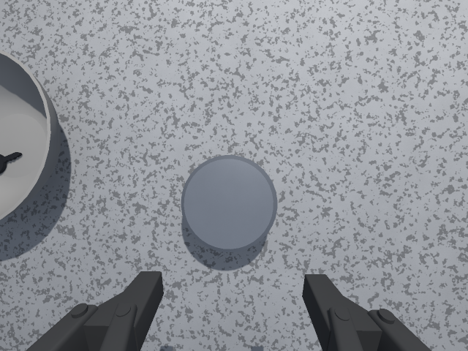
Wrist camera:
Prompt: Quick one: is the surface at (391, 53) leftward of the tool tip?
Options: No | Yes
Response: No

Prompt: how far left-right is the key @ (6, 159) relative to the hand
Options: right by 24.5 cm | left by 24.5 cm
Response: left by 24.5 cm

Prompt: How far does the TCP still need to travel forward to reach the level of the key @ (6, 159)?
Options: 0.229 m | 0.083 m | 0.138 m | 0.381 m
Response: 0.138 m

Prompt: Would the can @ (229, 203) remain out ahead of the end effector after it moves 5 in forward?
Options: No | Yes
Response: No

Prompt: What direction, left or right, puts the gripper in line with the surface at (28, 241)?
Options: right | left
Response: left

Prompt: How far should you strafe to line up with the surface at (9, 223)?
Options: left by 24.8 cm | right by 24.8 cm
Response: left by 24.8 cm

